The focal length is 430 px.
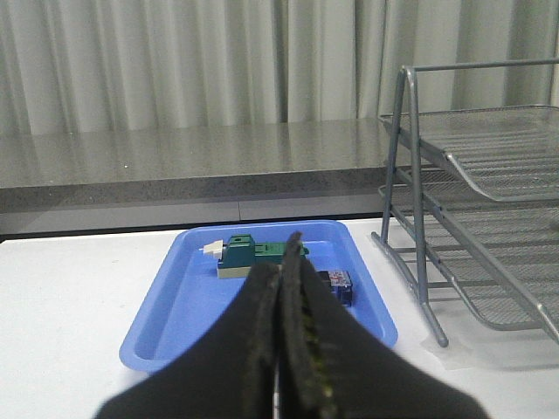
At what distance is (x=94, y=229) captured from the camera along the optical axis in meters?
0.777

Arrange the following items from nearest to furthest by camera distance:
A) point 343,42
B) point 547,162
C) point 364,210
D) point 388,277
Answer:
point 547,162, point 388,277, point 364,210, point 343,42

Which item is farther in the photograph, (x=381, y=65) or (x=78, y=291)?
(x=381, y=65)

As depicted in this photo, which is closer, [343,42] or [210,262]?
[210,262]

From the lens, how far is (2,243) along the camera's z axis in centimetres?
77.5

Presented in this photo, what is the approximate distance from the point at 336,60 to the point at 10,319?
1.026 m

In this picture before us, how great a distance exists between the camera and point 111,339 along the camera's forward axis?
475 millimetres

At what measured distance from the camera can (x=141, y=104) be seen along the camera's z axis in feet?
4.224

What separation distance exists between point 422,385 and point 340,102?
127.2 cm

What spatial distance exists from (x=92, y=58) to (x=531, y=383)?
1293 mm

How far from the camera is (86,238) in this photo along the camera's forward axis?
2.469 ft

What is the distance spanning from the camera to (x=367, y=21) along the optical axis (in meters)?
1.224

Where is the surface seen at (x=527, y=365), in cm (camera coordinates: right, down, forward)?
(23.1, 16.4, 40.3)

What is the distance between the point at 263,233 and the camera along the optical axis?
0.684 metres

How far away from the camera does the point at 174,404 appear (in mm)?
60

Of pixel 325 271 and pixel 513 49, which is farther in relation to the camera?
pixel 513 49

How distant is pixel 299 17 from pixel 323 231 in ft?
2.537

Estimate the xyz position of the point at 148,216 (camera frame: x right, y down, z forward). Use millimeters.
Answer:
(-236, 48, 772)

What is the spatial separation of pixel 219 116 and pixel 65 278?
0.777 metres

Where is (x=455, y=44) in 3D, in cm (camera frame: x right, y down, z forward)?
(50.2, -41.9, 123.6)

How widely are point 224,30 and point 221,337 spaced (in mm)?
1222

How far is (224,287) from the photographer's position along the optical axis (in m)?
0.558

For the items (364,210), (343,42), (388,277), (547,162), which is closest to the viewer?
(547,162)
